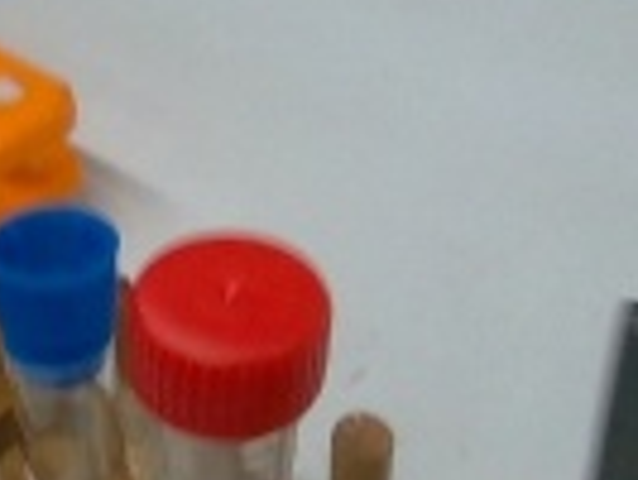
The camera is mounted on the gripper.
deeper of the surface at (486, 372) and the surface at (309, 328) - The surface at (486, 372).
the surface at (371, 141) distance from the surface at (486, 372) - 11 cm.
range to the surface at (477, 199) - 33 cm.
lens-to-surface at (371, 141) distance - 36 cm.
the surface at (251, 381) z distance from camera - 10 cm.
dist the surface at (194, 362) to the surface at (477, 199) - 24 cm.
